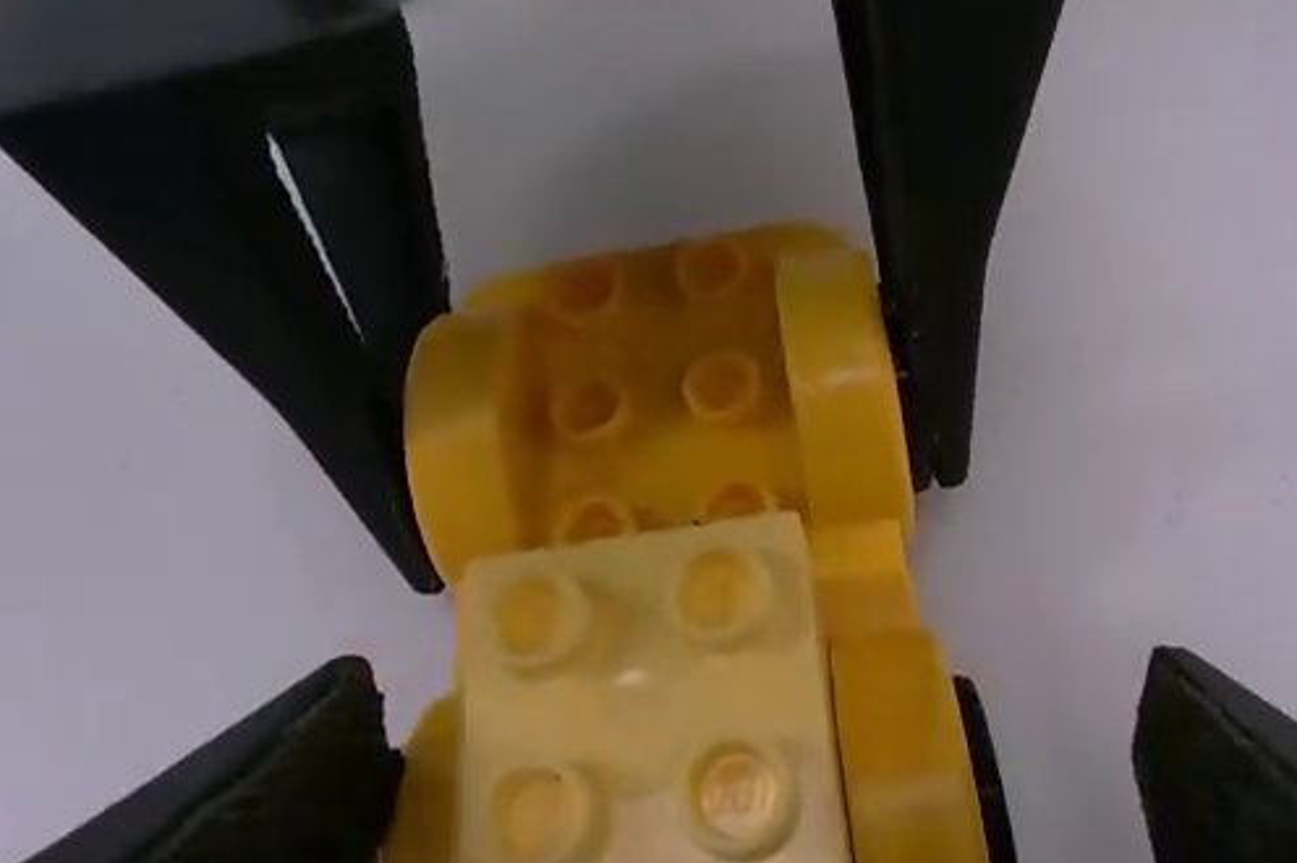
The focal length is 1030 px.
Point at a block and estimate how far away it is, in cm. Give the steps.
Pixel: (652, 806)
Endpoints: (461, 732), (832, 732)
Size in pixels = 832 - 461 = 371 px
Physical size ≈ 3.2 cm
Distance = focal length * physical size / size in pixels = 1030 * 3.2 / 371 = 8.9 cm
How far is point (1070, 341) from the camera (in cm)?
14.7
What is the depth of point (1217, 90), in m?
0.167
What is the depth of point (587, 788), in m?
0.084
